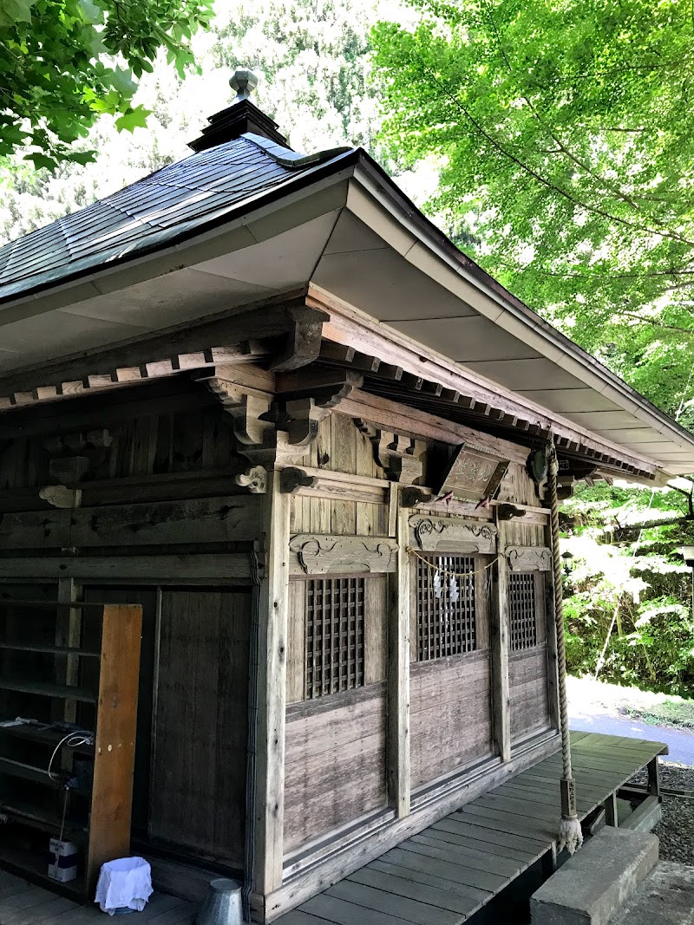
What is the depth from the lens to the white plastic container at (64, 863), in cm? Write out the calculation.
Edge pixels: (61, 839), (61, 883)
Real size across the view ≈ 27.0 cm
Size in the image = 883 - 839 = 44 px
Focal length ≈ 650 px
Depth = focal length * real size / size in the image = 650 * 27.0 / 44 = 398.9 cm
